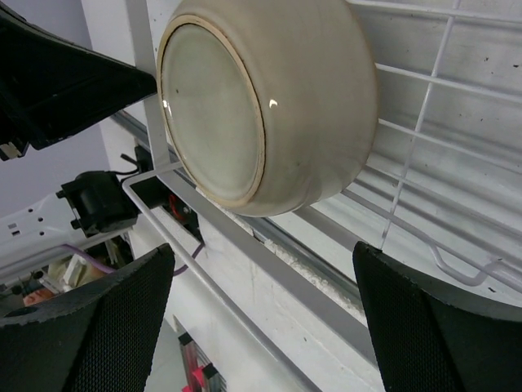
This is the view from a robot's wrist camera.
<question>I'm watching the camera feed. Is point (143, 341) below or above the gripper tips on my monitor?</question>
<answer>below</answer>
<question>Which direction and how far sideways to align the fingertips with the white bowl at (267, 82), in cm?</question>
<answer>right: 0.1 centimetres</answer>
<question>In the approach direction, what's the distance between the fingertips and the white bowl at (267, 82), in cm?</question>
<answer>about 4.2 centimetres</answer>
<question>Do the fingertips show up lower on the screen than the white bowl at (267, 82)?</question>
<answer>yes</answer>
